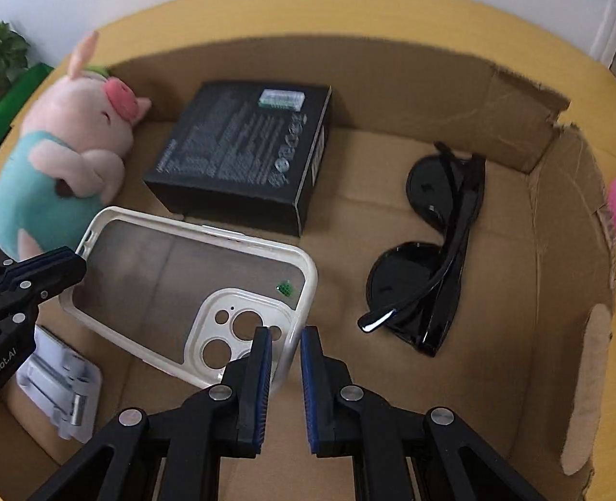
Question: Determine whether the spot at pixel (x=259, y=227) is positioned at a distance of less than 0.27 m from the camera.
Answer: yes

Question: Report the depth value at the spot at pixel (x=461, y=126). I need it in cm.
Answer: 18.4 cm

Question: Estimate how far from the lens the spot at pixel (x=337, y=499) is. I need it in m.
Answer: 0.122 m

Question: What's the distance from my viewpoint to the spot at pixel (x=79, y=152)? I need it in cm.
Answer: 15.2 cm

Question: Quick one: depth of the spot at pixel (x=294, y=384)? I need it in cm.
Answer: 15.1 cm

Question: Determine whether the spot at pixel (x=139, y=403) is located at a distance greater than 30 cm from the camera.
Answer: no

